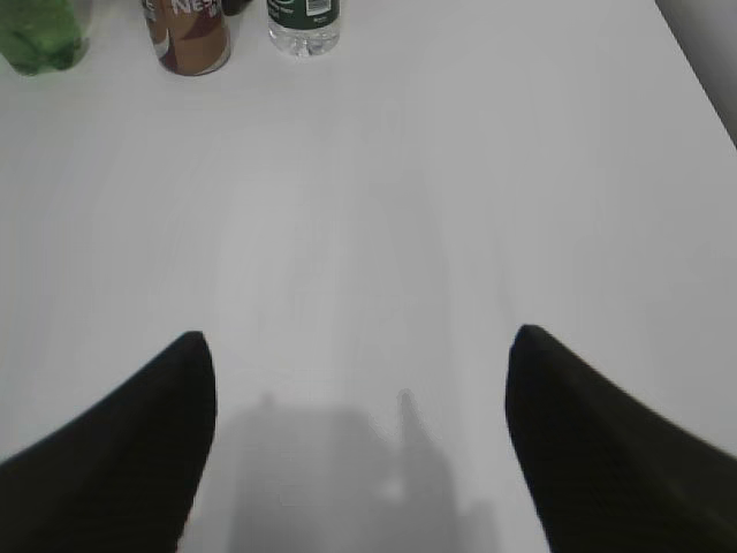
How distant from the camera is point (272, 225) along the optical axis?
0.332 metres

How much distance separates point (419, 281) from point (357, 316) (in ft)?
0.134

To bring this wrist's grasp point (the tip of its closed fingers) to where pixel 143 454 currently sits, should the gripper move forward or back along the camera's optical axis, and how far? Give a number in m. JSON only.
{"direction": "back", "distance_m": 0.034}

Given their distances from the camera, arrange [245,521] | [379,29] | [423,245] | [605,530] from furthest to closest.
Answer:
[379,29]
[423,245]
[245,521]
[605,530]

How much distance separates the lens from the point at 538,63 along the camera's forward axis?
17.20 inches

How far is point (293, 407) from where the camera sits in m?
0.265

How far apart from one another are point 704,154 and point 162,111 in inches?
14.42

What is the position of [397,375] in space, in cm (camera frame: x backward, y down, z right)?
(-27.6, 5.8, 1.3)

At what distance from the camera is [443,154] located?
1.221 ft

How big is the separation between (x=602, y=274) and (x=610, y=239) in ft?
0.092

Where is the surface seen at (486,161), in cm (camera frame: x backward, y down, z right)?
(-37.0, -6.1, 7.5)

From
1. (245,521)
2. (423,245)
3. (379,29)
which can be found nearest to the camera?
(245,521)

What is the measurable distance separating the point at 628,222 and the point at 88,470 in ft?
1.090

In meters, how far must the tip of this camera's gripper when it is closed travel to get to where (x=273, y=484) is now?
0.149

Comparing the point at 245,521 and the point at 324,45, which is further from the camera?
the point at 324,45

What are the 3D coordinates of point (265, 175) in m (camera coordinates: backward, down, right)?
(-0.356, -0.050, -0.066)

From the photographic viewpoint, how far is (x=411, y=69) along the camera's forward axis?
42.8 cm

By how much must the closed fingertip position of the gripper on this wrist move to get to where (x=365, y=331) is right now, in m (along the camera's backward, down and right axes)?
(-0.170, 0.014, -0.002)

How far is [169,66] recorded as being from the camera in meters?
0.404

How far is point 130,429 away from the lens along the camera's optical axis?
0.083 meters

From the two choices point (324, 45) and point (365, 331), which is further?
point (324, 45)

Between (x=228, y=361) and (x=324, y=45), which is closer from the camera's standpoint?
(x=228, y=361)

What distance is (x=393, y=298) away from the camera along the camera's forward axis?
0.993 feet

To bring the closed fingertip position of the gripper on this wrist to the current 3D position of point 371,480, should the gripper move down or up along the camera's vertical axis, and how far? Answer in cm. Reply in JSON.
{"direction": "down", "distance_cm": 7.2}

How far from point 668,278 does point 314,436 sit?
0.212 metres

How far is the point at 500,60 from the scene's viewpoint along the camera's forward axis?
438mm
